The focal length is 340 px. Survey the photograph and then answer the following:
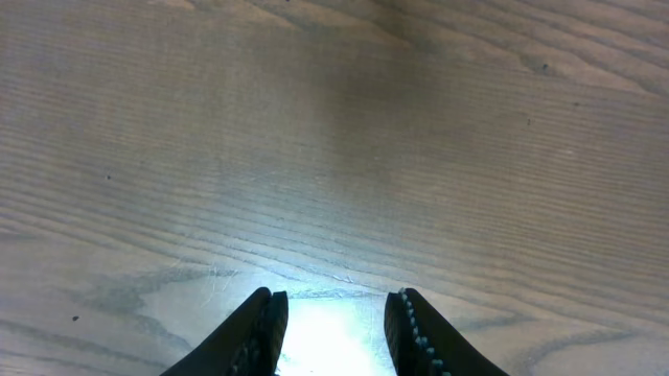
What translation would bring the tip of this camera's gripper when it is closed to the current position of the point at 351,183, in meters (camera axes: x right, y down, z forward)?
(0.012, -0.038, 0.152)

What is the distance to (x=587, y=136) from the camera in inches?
9.89

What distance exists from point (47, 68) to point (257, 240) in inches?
7.59

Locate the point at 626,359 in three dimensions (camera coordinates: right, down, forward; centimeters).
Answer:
(22.1, 13.1, 25.7)

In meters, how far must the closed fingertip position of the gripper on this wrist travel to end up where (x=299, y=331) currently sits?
0.172

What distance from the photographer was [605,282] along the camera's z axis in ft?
0.836

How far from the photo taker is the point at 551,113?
250mm

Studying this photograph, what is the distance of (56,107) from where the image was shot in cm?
23.9

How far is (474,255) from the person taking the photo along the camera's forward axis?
0.825ft

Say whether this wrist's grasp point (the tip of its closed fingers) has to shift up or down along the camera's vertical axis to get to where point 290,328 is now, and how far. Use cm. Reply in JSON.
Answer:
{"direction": "down", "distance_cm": 6.9}

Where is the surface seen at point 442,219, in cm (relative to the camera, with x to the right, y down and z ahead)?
(7.8, 2.3, 25.0)

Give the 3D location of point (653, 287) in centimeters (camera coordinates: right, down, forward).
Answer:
(24.1, 7.5, 25.6)

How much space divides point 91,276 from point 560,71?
1.233 feet

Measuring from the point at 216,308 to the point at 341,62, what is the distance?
20.1 centimetres

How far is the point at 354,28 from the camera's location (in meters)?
0.244

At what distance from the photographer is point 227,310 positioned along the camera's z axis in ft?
0.812

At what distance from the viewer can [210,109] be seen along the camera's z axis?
243 millimetres

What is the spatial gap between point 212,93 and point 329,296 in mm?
169

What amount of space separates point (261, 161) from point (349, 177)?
64 mm

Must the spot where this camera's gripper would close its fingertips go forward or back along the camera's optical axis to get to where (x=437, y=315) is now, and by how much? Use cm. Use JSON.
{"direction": "back", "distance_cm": 1.9}

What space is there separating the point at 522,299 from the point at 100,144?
1.081 ft

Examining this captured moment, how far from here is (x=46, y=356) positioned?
0.803ft
